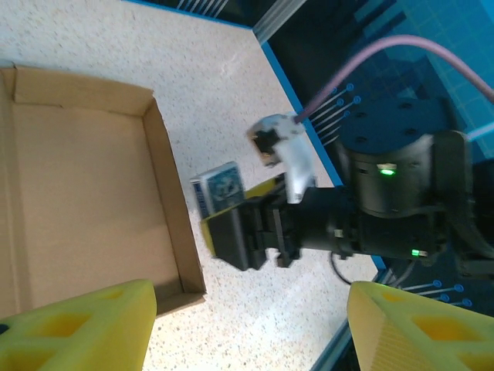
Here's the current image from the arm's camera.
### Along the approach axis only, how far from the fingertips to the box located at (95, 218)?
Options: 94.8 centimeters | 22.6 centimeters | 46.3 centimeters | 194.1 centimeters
22.6 centimeters

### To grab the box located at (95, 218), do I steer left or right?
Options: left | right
left

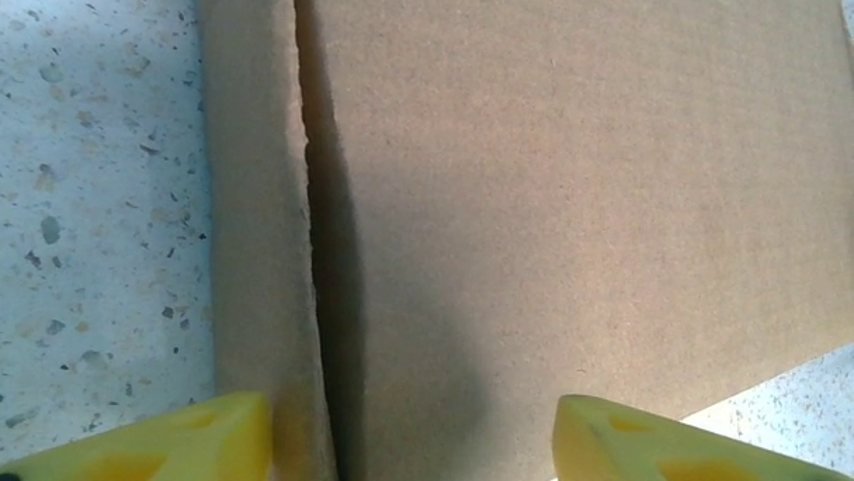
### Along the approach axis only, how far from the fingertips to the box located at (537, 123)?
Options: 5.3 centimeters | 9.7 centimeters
5.3 centimeters

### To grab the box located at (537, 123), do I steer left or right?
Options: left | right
right

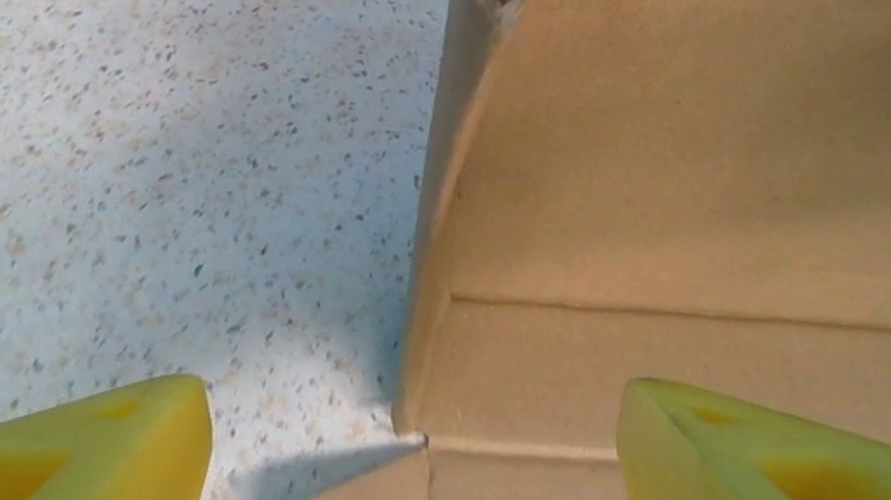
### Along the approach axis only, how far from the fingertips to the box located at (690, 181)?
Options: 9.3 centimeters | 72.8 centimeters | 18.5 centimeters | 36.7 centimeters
9.3 centimeters

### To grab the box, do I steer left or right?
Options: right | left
right

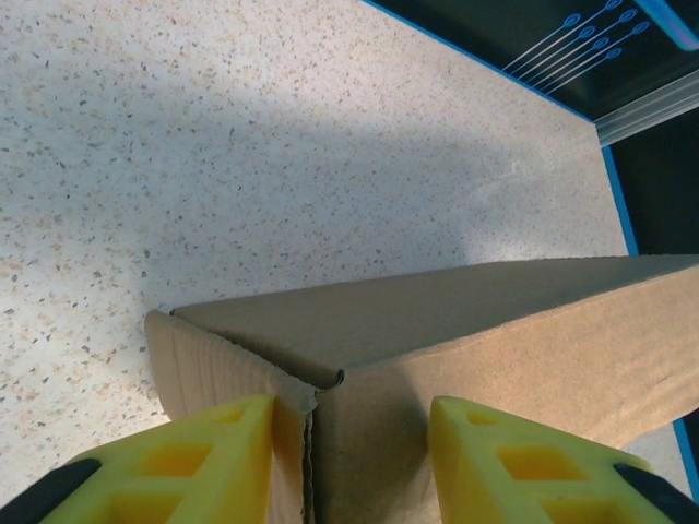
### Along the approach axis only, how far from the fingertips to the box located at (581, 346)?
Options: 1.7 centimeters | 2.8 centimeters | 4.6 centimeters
4.6 centimeters

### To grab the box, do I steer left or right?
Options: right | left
right

